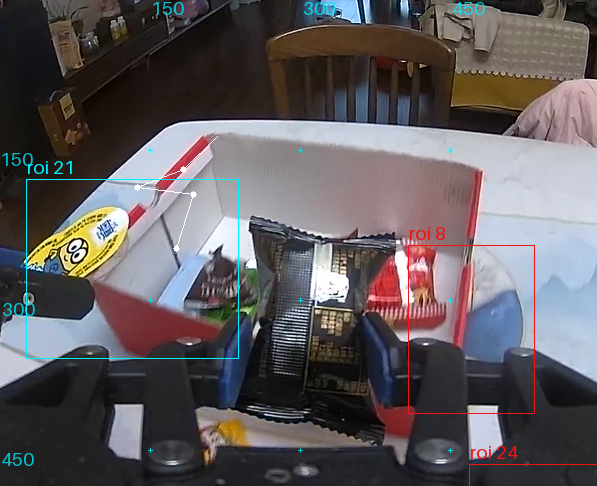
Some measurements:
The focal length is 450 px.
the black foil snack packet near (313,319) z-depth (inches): 5.2
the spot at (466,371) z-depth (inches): 3.3
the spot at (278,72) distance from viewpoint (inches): 41.2
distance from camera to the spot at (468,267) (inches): 11.7
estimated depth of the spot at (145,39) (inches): 115.5
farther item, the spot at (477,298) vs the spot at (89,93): spot at (89,93)
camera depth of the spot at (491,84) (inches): 72.1
